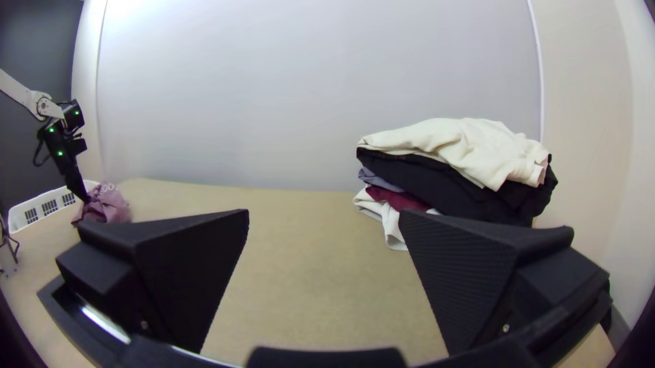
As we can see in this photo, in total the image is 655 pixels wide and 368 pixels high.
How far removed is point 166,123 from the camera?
0.73 m

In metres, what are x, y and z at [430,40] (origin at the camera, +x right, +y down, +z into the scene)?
(0.278, -0.313, 0.535)

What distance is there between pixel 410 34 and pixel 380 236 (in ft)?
1.67

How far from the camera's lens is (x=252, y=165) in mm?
704

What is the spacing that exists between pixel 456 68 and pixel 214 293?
68.1 centimetres

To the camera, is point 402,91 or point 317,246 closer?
point 317,246

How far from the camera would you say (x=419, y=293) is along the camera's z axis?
0.23 meters

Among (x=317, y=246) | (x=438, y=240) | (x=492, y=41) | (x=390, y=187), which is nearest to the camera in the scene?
(x=438, y=240)

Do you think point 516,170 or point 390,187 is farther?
point 390,187

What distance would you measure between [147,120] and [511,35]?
4.391ft

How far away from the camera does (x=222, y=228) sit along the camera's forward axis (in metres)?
0.08

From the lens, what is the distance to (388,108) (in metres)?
0.60

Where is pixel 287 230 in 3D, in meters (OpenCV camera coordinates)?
(-0.072, 0.131, 0.399)

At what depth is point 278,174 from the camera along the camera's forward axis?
69.6 centimetres

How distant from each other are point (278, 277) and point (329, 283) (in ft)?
0.22

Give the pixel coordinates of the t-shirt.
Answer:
[106,205]

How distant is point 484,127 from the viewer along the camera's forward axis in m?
0.28

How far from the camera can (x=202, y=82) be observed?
0.67m
